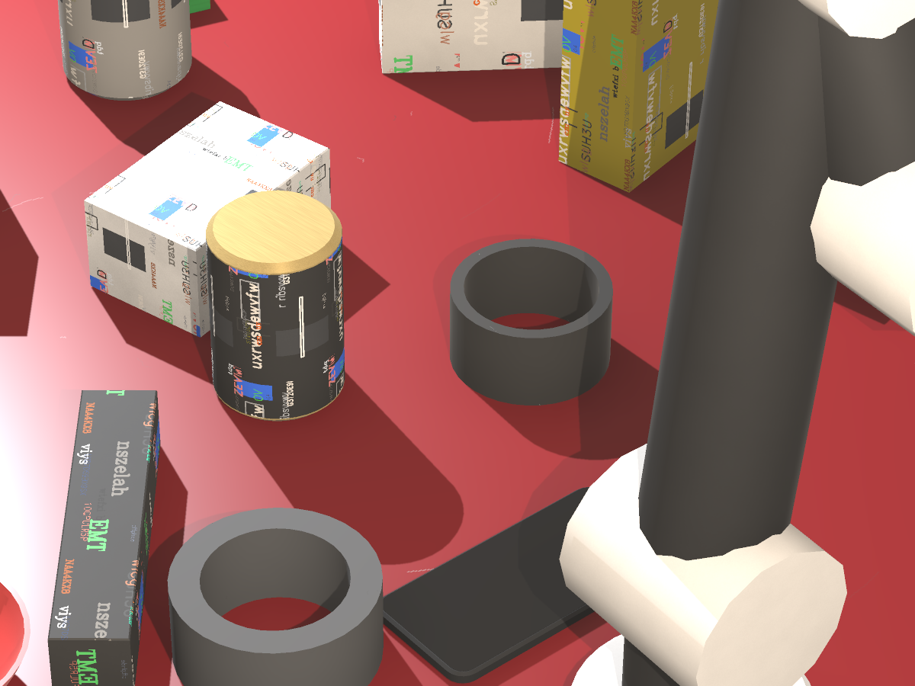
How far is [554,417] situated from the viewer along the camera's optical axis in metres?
1.872

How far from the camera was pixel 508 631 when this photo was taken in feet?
5.659

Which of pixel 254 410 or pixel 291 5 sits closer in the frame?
pixel 254 410

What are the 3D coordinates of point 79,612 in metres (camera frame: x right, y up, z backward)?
(-0.189, -0.135, -1.688)

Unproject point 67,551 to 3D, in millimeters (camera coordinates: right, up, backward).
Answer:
(-199, -107, -1724)

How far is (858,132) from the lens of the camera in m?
1.410

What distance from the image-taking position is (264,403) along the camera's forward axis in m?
1.855

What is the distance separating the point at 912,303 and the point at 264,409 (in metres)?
0.537

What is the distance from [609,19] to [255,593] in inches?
17.10

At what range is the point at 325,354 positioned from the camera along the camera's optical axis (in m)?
1.849

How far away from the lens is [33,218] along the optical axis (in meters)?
2.013

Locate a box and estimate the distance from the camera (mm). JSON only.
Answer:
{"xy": [105, 540], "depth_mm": 1730}

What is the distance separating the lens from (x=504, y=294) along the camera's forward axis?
76.08 inches

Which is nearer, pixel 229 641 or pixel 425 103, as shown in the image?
pixel 229 641

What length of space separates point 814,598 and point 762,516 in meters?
0.060

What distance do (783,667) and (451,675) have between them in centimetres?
19.6

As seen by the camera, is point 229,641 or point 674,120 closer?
point 229,641

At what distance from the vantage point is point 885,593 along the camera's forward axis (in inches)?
69.34
